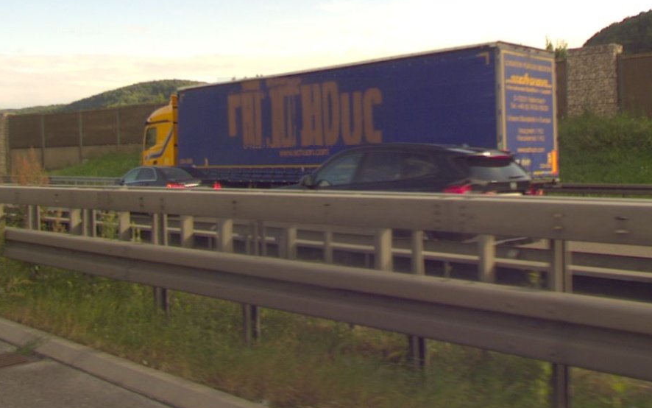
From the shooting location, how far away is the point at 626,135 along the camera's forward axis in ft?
54.6

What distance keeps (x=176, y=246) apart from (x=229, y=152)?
15.6 meters

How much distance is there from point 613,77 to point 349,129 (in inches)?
277

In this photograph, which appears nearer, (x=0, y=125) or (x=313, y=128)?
(x=313, y=128)

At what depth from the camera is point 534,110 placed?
15.6 meters

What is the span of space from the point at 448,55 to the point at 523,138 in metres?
2.82

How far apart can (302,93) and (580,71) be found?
867cm

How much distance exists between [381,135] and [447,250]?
43.5ft

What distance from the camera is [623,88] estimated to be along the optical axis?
54.8 ft

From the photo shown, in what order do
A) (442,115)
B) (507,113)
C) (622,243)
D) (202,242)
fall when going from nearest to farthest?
(622,243), (202,242), (507,113), (442,115)

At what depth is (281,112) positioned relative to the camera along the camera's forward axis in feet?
72.4

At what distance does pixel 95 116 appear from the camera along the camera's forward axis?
58.4 m

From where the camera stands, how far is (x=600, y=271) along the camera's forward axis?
505 cm

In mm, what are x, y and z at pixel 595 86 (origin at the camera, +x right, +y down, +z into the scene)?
(5995, -2518, 15666)

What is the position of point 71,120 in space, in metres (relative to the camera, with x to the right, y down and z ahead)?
(-20.07, -6.54, 60.63)

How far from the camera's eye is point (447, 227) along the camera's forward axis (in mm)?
3992

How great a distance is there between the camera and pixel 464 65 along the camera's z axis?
16946mm

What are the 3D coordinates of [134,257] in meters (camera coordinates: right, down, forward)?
(-3.05, 0.82, 12.29)

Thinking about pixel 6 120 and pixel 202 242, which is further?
pixel 6 120

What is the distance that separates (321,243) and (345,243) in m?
0.97

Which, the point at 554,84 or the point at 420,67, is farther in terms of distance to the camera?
the point at 420,67

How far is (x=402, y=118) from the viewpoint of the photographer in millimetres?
18455

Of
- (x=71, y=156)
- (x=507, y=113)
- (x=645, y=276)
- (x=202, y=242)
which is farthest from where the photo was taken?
(x=71, y=156)
